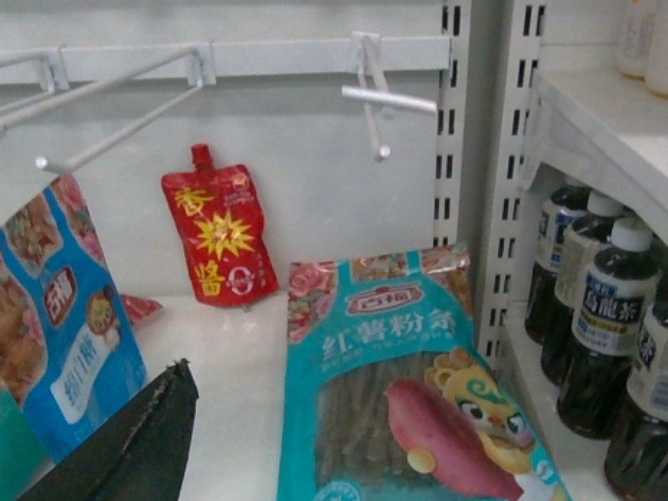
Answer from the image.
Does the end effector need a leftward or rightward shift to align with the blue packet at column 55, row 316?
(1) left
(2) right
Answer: 1
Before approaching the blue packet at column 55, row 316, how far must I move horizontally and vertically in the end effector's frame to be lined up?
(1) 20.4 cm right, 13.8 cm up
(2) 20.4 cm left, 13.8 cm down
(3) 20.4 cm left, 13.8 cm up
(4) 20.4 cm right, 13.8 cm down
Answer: 2
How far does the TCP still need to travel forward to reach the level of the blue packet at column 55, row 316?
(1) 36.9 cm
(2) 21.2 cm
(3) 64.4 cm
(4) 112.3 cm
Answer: 2
